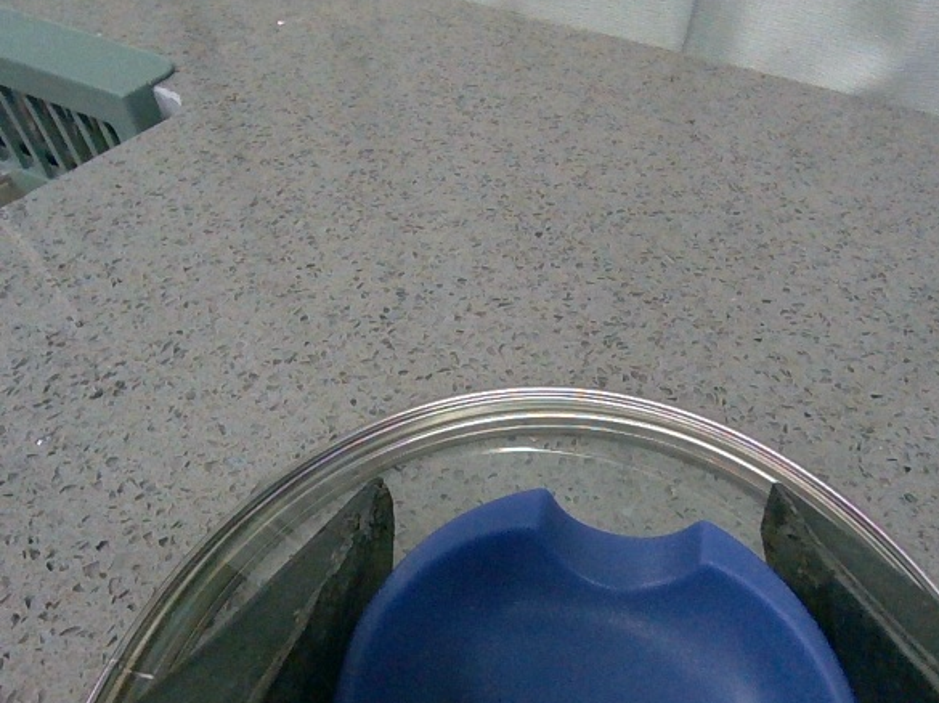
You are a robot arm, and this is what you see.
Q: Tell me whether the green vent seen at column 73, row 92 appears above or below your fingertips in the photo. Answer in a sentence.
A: The green vent seen at column 73, row 92 appears above the fingertips in the photo.
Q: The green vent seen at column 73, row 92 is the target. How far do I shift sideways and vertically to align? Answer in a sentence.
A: Slide 198 mm left and 42 mm up.
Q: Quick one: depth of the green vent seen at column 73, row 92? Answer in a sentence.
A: That's 271 mm.
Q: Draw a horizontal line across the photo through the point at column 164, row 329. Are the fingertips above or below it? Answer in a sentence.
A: In the photo, the fingertips are below the point at column 164, row 329.
